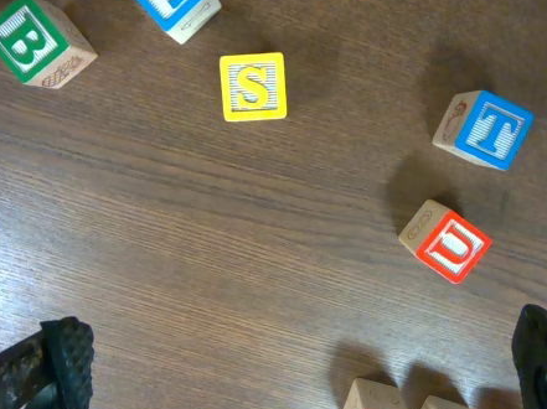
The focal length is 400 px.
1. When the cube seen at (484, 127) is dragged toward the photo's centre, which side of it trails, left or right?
right
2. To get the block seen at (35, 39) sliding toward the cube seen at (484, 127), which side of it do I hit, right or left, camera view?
left
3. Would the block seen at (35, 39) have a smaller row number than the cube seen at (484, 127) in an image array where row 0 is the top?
yes
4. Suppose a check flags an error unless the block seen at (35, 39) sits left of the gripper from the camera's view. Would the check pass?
yes
